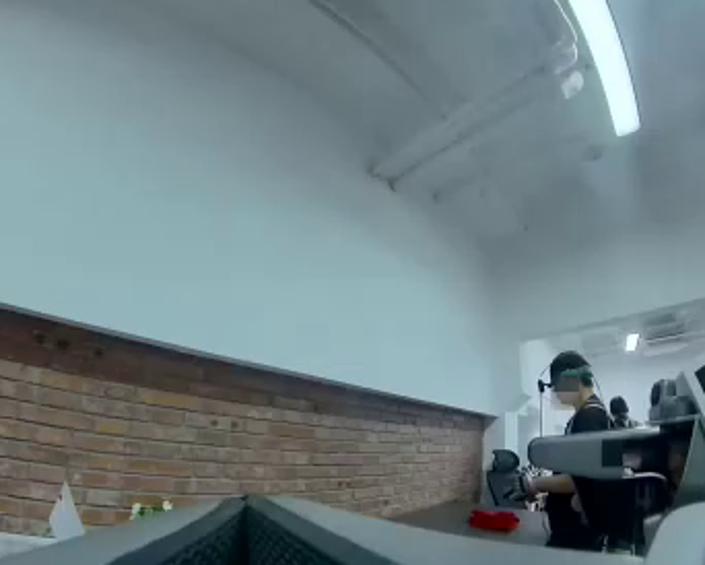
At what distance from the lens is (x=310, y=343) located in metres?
1.229

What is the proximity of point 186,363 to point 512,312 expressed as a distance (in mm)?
3022

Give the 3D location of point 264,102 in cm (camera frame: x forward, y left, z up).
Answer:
(156.1, 39.3, 97.0)

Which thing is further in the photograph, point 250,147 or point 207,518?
point 250,147

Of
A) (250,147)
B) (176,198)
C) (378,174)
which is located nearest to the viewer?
(176,198)

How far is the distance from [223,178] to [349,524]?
4.243 ft

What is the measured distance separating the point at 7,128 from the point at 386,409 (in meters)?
2.104

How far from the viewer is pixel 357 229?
1.747 meters

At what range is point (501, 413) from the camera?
109.09 inches

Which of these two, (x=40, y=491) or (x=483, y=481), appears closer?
(x=40, y=491)

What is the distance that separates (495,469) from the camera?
229.6 cm

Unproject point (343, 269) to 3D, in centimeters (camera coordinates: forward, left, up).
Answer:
(153.7, 4.2, 6.4)

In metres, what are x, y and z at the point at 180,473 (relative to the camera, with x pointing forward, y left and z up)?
(0.786, 0.533, -0.630)

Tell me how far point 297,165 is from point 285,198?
26.0cm

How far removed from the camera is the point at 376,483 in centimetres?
149.5

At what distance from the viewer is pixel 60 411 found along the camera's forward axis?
1.877 ft

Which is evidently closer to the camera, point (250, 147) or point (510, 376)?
point (250, 147)

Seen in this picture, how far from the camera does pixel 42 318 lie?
0.618m

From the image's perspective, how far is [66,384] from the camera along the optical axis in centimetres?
61.4

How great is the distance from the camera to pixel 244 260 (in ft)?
3.645

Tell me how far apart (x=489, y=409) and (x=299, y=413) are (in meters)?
1.972

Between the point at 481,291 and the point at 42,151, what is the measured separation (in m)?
3.239

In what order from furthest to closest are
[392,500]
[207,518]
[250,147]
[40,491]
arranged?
[392,500] → [250,147] → [40,491] → [207,518]
